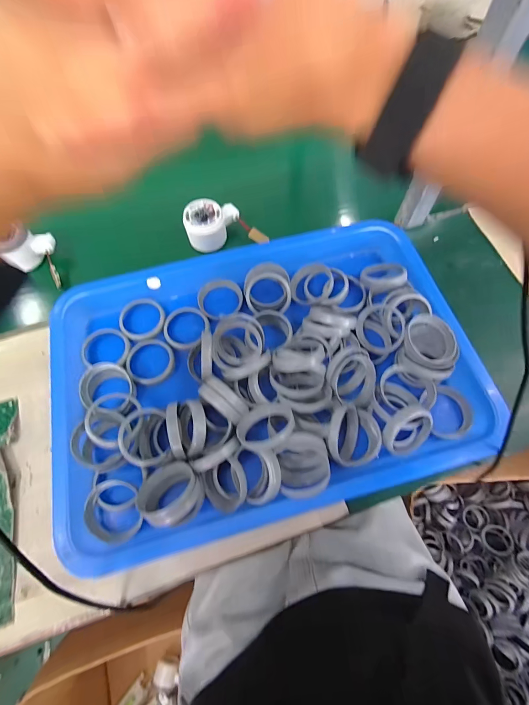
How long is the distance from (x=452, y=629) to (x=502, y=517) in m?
0.50

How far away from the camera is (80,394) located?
368 mm

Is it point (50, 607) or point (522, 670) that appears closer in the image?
point (50, 607)

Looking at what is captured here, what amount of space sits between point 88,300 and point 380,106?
365mm

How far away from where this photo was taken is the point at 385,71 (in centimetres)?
14.5

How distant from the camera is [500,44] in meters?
0.29

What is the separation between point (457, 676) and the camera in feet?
1.15

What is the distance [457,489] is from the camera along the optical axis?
0.81 m

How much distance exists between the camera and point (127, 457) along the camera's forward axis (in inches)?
13.01

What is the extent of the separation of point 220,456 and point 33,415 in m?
0.25

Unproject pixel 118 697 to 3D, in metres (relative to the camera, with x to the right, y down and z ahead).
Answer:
(-0.362, 0.851, 0.799)

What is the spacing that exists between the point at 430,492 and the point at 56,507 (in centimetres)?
80.5

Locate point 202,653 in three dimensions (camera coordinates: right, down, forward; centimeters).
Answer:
(-7.9, 38.6, 41.5)

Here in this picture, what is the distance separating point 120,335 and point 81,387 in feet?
0.26

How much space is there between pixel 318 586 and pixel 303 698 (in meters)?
0.10

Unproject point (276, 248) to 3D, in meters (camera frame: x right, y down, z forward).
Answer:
(0.018, -0.154, 0.477)

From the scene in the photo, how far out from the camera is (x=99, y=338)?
41.5cm

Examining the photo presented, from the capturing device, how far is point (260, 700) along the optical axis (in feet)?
1.13

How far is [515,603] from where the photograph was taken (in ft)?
2.27

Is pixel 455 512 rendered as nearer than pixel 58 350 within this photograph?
No

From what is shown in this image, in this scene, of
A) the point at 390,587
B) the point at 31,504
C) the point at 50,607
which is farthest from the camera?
the point at 390,587

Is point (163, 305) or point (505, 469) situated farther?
point (505, 469)

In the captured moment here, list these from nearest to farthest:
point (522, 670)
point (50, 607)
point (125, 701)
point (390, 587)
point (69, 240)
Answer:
point (50, 607) < point (390, 587) < point (69, 240) < point (522, 670) < point (125, 701)
